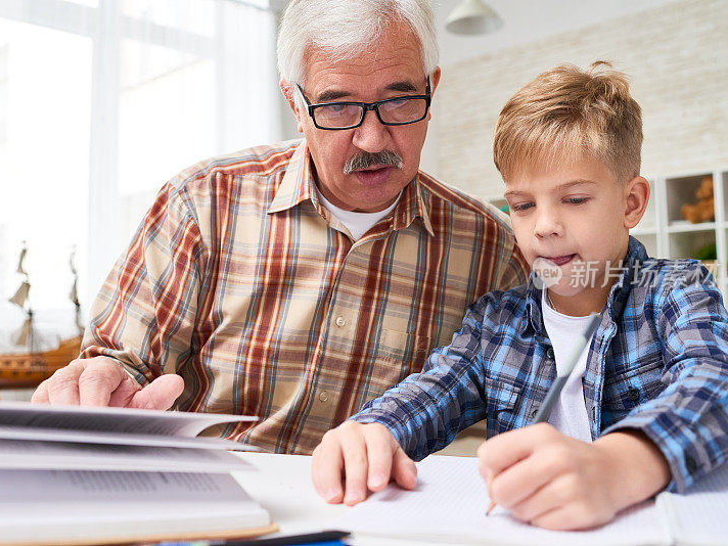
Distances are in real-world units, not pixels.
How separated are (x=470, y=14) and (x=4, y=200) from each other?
2.76 metres

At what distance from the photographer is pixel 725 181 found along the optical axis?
433 cm

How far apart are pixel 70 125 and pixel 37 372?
5.24 feet

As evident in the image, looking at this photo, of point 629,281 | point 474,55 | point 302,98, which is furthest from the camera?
point 474,55

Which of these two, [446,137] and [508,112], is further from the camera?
[446,137]

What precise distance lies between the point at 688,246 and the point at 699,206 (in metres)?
0.29

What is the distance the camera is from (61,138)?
395cm

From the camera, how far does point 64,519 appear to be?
46 cm

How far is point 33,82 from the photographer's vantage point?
3.85 meters

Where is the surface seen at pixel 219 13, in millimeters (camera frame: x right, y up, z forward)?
(-992, 1776, 4672)

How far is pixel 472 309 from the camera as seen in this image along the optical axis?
3.77 ft

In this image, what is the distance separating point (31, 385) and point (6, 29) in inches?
80.5

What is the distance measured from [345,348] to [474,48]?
5.19 meters

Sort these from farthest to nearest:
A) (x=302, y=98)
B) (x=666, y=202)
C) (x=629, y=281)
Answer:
(x=666, y=202) > (x=302, y=98) > (x=629, y=281)

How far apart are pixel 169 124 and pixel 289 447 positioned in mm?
3591

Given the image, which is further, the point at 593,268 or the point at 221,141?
the point at 221,141

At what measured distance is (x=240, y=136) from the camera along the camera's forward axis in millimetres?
4756

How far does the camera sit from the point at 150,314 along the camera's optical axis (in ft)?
4.07

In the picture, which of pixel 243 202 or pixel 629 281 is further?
pixel 243 202

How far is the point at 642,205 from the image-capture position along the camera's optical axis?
1019 mm

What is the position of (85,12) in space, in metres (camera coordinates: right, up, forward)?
(-1.66, 1.55, 4.05)

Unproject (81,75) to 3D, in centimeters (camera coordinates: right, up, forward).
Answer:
(-168, 117, 403)

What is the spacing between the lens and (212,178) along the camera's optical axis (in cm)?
132
